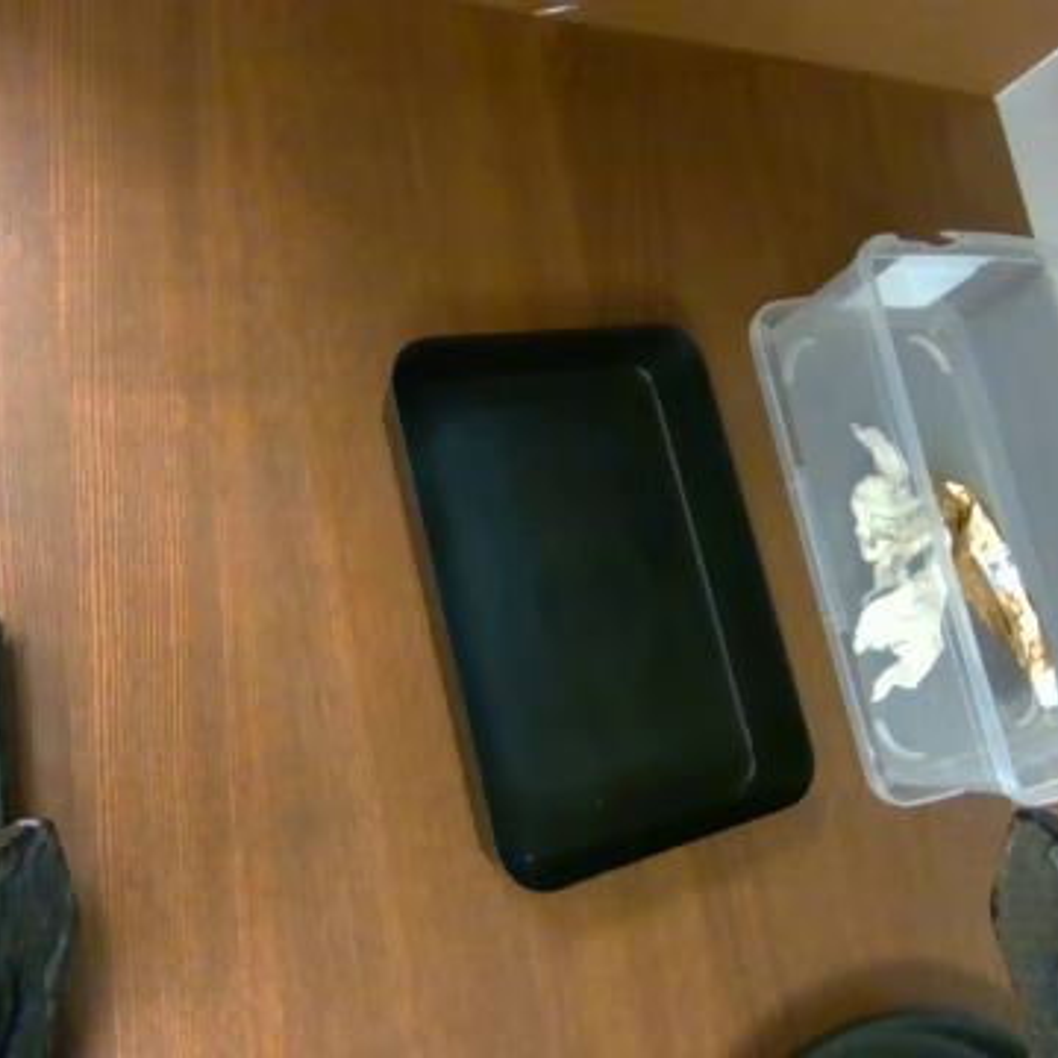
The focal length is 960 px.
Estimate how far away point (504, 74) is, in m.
0.58
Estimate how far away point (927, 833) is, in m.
0.58
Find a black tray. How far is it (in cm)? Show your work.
Location: (603, 618)
Edges: (526, 337), (663, 848)
Apparent span = sqrt((663 - 526)^2 + (848 - 337)^2) = 529 px
Physical span ≈ 28.3 cm
Distance = focal length * physical span / apparent span = 960 * 28.3 / 529 = 51.4 cm
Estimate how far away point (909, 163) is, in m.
0.73
